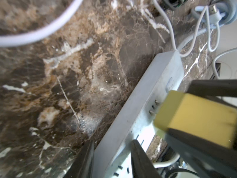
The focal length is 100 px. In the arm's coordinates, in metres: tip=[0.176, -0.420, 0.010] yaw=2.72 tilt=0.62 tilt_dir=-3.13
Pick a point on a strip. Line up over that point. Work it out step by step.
Strip: pixel (151, 86)
Spot straight below the gripper: (111, 145)
Offset right in the picture ~ 0.050 m
Offset up in the picture ~ 0.049 m
Picture right, in the arm's axes = (cos(yaw), sin(yaw)) = (cos(2.72), sin(2.72)) = (-0.912, 0.409)
Picture up, in the arm's axes = (-sin(yaw), cos(yaw)) = (-0.409, -0.912)
Move = offset right * picture right + offset up * picture up = 0.050 * (-0.912, 0.409) + 0.049 * (-0.409, -0.912) = (-0.066, -0.024) m
Goal = tip + move = (0.176, -0.420) + (-0.066, -0.024) = (0.110, -0.444) m
Distance to move = sqrt((-0.066)**2 + (-0.024)**2) = 0.070 m
Lined up before the move (within 0.02 m)? 0.070 >= 0.02, so no
